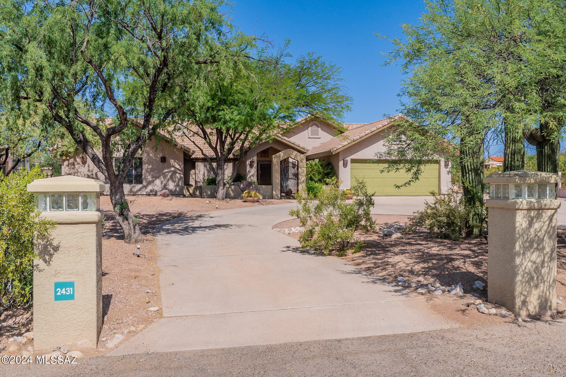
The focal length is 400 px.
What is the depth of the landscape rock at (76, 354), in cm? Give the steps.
Opposite edges: (67, 352), (83, 357)
True size ~ 15.8 cm
Size in the image = sqrt((83 - 67)**2 + (357 - 352)**2) = 17 px
Distance = focal length * true size / size in the image = 400 * 15.8 / 17 = 371.8 cm
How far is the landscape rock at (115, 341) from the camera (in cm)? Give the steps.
Opposite edges: (107, 347), (122, 334)
True size ~ 21.2 cm
Size in the image = sqrt((122 - 107)**2 + (347 - 334)**2) = 20 px
Distance = focal length * true size / size in the image = 400 * 21.2 / 20 = 424.0 cm
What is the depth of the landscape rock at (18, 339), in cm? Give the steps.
Opposite edges: (8, 338), (27, 340)
True size ~ 19.5 cm
Size in the image = sqrt((27 - 8)**2 + (340 - 338)**2) = 19 px
Distance = focal length * true size / size in the image = 400 * 19.5 / 19 = 410.5 cm
